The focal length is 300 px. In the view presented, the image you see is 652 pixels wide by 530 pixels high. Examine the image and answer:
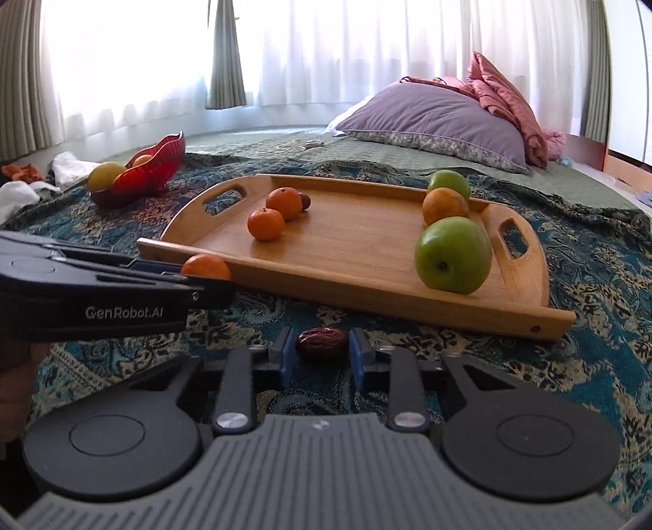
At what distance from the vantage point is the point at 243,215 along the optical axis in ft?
1.140

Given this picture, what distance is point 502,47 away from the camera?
110.7 cm

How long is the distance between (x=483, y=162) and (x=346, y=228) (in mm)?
677

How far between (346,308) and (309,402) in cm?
8.0

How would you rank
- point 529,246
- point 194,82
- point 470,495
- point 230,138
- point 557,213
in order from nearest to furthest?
point 470,495 → point 529,246 → point 557,213 → point 230,138 → point 194,82

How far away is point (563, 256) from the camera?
26.7cm

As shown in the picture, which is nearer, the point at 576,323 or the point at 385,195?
the point at 576,323

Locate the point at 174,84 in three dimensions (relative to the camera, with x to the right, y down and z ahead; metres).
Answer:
(-0.804, -0.954, 1.293)

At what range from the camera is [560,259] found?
26.3 centimetres

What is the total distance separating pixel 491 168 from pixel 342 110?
1.106 m

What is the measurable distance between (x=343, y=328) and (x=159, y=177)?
0.423 meters

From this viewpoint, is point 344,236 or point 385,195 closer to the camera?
point 344,236

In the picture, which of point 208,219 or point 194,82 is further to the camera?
point 194,82

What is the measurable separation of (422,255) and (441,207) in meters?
0.106

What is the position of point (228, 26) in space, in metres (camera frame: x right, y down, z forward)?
(-0.555, -1.374, 1.322)

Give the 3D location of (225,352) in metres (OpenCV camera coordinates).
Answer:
(-0.059, 0.056, 0.172)

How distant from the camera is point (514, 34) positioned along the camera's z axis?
1034mm

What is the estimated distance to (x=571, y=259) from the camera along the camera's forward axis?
0.257 meters

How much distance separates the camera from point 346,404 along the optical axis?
0.466 feet

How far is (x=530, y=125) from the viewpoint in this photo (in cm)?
76.4

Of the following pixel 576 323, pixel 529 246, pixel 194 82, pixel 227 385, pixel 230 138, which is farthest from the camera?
pixel 194 82

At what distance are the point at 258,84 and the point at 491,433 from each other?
6.425 feet

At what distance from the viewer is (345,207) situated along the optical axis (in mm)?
368
